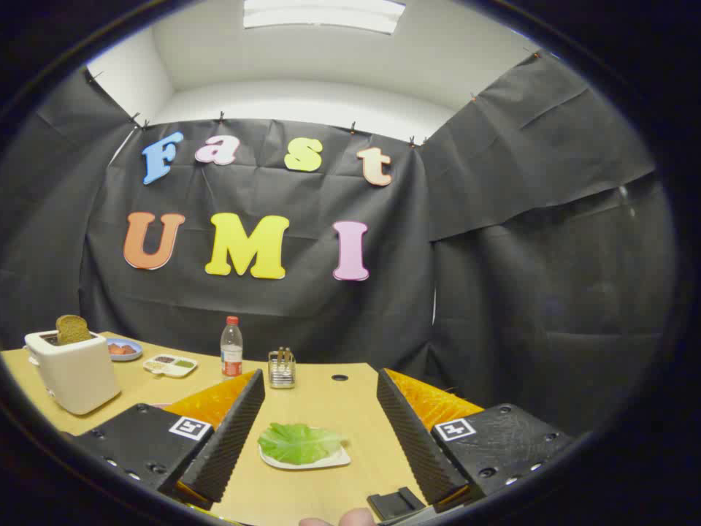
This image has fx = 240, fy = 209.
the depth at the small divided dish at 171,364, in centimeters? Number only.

50.2

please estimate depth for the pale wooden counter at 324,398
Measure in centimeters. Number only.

51.5

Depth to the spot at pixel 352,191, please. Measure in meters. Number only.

1.129

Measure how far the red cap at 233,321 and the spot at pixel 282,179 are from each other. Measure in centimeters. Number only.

81.1

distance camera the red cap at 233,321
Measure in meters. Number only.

0.561

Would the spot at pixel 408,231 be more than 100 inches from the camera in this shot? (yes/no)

no

